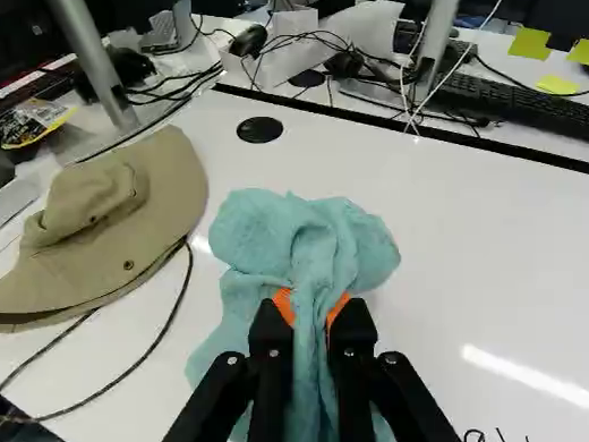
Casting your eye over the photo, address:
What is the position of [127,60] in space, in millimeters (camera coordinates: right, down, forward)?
(-431, -413, 756)

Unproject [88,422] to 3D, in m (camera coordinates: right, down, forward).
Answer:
(-0.186, 0.182, 0.235)

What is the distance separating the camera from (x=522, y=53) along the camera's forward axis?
0.528 m

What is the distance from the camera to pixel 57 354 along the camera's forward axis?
0.903 ft

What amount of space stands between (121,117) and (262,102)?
30.3 cm

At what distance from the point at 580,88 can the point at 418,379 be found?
34.27 inches

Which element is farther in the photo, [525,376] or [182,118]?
[182,118]

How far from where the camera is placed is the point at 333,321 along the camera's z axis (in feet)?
0.440

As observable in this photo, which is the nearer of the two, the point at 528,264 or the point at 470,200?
the point at 528,264

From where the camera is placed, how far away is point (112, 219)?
1.151ft

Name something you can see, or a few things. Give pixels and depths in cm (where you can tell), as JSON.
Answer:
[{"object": "keyboard", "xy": [548, 116], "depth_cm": 48.4}, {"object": "tan hat", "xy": [108, 236], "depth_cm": 34.4}, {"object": "green towel", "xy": [305, 247]}]

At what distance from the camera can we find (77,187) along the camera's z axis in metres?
0.333

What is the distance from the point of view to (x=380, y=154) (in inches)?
18.78

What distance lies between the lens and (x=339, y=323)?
133 mm

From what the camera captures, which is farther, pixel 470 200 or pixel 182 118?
pixel 182 118

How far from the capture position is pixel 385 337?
0.899 ft

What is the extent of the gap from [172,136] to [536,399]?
0.561 m

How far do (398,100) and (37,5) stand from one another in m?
0.671
